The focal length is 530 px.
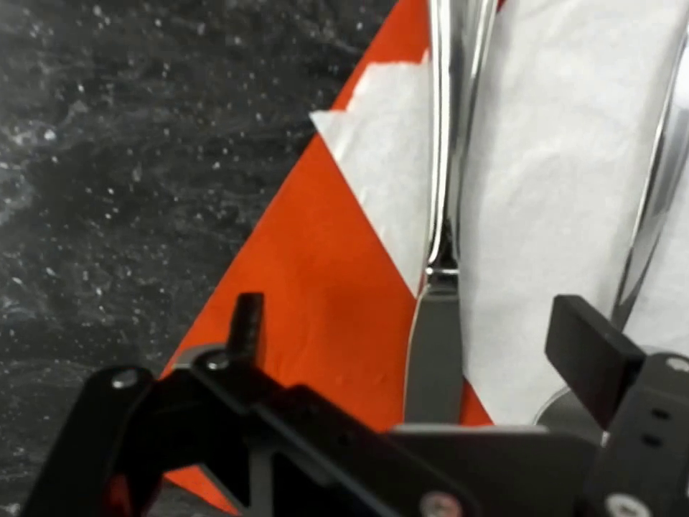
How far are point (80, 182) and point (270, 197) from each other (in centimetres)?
6.0

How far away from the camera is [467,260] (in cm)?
17.7

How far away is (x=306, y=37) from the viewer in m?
0.15

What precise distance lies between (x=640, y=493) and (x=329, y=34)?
13.5 centimetres

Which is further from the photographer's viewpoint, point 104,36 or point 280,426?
point 104,36

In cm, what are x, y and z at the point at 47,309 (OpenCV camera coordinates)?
(-10.0, 1.7, 17.2)

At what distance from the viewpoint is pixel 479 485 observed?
8.5cm

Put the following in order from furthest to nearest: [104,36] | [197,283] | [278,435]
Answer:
[197,283], [104,36], [278,435]

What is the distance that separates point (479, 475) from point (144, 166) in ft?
0.42

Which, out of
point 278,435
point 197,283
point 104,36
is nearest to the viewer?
point 278,435

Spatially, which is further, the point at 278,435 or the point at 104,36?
the point at 104,36

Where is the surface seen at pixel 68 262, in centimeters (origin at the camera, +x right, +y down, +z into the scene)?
(-9.1, 0.1, 16.8)

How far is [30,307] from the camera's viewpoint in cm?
17.1

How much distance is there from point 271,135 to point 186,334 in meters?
0.07

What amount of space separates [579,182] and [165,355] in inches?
5.85

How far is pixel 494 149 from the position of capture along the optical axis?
0.549ft

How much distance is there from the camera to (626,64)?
0.534ft

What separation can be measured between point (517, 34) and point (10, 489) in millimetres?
235

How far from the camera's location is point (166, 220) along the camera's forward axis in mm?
167

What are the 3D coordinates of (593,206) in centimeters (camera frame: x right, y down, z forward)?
(8.0, -1.7, 17.5)

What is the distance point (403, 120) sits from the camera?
0.16 meters

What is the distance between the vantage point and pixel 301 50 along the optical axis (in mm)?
156
